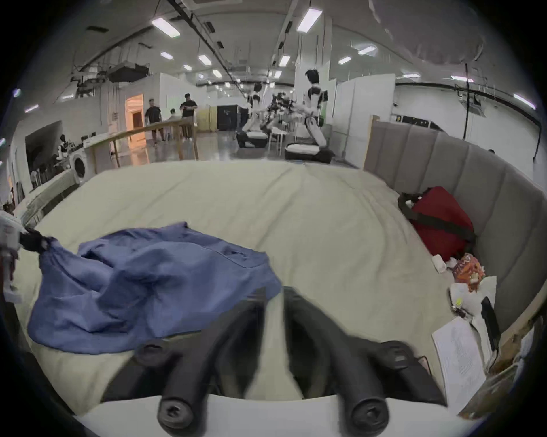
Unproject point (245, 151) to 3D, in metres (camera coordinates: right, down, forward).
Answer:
(-0.586, -1.420, 3.247)

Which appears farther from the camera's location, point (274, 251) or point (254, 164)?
point (254, 164)

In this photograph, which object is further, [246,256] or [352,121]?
[352,121]

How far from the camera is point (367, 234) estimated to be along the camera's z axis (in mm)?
370

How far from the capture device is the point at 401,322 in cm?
17.8

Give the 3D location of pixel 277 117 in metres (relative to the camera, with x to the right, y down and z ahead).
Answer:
(0.109, -2.855, 4.058)

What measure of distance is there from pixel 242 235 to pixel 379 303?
29.5 centimetres

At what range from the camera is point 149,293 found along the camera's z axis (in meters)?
0.19

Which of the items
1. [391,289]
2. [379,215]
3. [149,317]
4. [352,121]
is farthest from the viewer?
[352,121]

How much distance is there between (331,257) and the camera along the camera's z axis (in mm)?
304

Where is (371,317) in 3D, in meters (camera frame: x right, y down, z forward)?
(0.154, 0.156, 0.196)

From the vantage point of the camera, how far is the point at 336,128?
3.02m

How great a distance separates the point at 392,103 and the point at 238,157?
8.746ft

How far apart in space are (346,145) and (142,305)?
3.44m

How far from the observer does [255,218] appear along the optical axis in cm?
39.8

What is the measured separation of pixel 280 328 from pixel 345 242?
0.24 meters

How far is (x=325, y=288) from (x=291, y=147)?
226.4cm

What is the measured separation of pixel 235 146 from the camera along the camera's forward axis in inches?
149.29

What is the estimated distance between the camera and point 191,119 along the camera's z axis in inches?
60.17

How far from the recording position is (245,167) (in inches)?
29.84

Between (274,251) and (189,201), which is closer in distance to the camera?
(274,251)

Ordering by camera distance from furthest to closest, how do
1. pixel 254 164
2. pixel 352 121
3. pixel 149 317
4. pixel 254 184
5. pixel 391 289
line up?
pixel 352 121, pixel 254 164, pixel 254 184, pixel 391 289, pixel 149 317

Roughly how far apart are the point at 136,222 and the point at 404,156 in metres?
1.02
